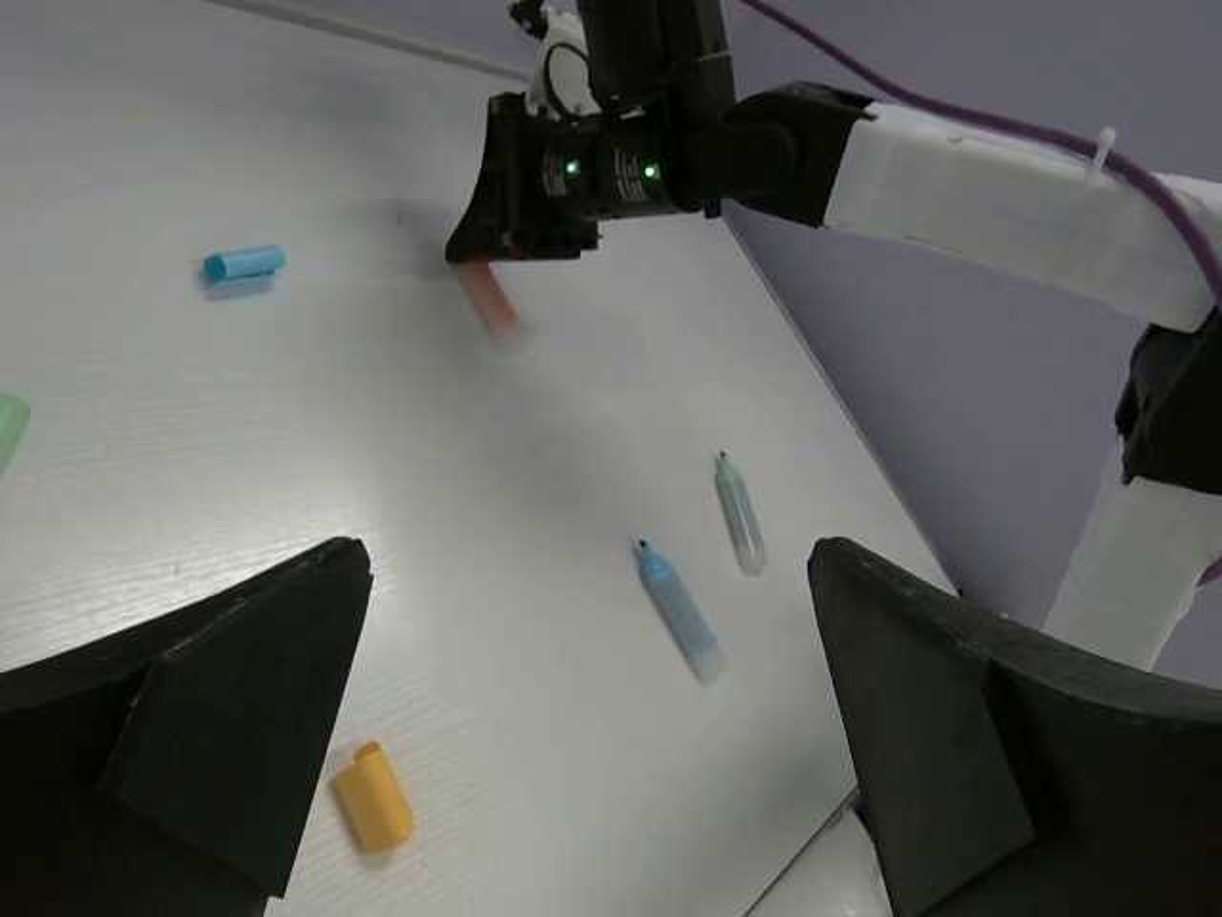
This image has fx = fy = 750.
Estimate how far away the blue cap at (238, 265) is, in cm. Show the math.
True size ≈ 4.3 cm
Opposite edges: (203, 271), (284, 258)
Apparent size = √((284 - 203)² + (271 - 258)²) = 82 px
Depth = focal length × true size / apparent size = 750 × 4.3 / 82 = 39.3 cm
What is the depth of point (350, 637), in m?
0.142
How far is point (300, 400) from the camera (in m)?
0.414
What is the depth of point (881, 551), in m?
0.717
